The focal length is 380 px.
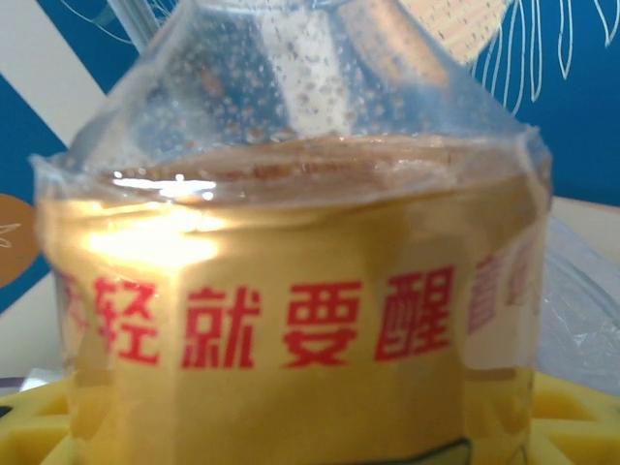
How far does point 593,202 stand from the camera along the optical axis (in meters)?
0.420

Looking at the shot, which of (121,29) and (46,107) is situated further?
(121,29)

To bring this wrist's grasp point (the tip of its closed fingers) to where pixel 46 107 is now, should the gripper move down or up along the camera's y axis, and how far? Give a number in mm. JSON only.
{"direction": "up", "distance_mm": 234}

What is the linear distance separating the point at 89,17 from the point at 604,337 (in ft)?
2.532

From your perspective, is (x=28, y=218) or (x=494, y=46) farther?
(x=28, y=218)

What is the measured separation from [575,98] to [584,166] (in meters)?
0.080

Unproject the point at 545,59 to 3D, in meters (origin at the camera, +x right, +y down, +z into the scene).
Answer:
(0.220, -0.160, 0.348)

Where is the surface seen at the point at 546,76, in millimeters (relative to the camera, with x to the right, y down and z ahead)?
(227, -149, 358)

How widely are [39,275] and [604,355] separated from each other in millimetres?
770

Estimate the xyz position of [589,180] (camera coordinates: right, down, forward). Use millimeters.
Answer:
(302, -56, 404)

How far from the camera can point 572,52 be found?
33.2cm

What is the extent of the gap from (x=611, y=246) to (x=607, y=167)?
11.6 centimetres

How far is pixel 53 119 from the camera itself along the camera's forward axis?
2.010 feet

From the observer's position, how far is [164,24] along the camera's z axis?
62.4 centimetres

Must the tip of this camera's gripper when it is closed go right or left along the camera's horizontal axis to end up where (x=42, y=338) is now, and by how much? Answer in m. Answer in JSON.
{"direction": "left", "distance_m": 0.482}

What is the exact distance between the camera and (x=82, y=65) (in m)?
0.624

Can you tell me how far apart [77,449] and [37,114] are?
0.704m

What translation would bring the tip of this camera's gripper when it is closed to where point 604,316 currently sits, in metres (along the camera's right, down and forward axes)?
(0.144, 0.007, 0.090)

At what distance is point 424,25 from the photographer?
1.301ft

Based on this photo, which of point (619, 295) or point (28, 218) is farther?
point (28, 218)

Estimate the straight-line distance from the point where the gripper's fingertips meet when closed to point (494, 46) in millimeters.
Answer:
391

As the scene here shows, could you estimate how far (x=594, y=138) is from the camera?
372 mm

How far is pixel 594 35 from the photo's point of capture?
31.5 centimetres

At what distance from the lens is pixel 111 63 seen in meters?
0.657

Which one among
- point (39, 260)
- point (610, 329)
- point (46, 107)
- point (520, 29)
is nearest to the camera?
point (610, 329)

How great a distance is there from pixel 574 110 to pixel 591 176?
0.266 feet

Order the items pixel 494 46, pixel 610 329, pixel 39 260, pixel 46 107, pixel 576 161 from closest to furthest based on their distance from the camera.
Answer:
pixel 610 329 → pixel 494 46 → pixel 576 161 → pixel 46 107 → pixel 39 260
